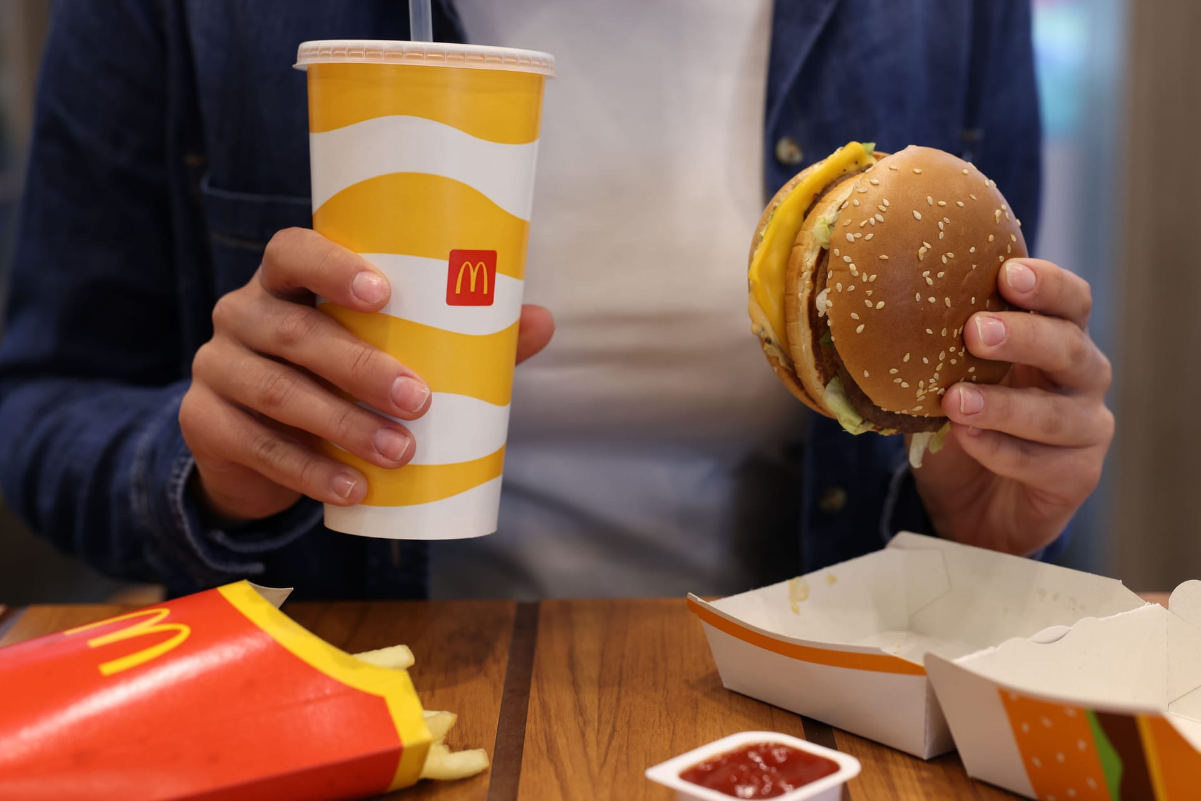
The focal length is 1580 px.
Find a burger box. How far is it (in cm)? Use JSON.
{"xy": [890, 633], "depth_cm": 61.0}
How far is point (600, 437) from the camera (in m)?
0.780
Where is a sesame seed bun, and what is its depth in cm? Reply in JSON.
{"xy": [892, 287], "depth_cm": 55.6}
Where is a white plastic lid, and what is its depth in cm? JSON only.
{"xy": [421, 56], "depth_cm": 52.4}
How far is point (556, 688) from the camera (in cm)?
57.1
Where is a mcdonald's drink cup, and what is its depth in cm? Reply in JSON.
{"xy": [434, 250], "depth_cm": 53.5}
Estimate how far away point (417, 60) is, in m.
0.524
